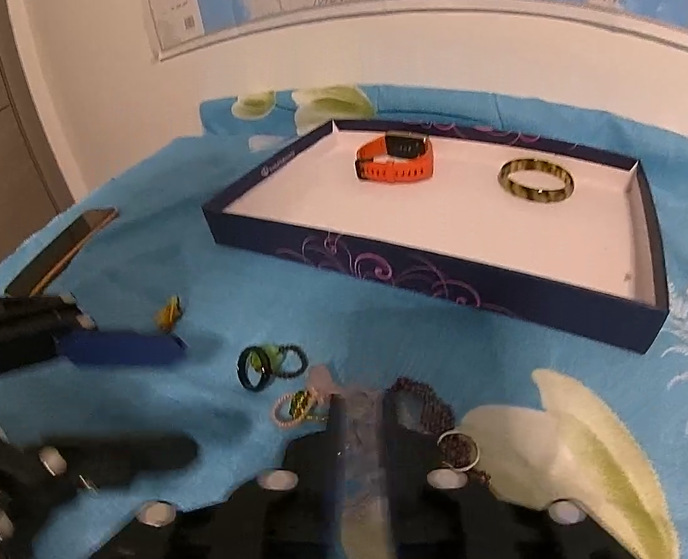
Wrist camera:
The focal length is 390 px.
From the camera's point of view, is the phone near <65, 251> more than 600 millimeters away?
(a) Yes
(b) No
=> b
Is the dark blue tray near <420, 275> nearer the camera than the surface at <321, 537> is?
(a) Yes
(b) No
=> b
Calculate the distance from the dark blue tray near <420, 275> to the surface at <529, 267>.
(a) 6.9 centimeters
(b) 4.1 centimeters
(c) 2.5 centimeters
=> a
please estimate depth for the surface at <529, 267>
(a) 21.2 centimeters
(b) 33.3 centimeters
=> a
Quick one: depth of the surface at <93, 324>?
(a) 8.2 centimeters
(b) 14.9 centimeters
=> b
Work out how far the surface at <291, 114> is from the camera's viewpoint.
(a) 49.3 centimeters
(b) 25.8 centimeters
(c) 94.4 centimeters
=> a
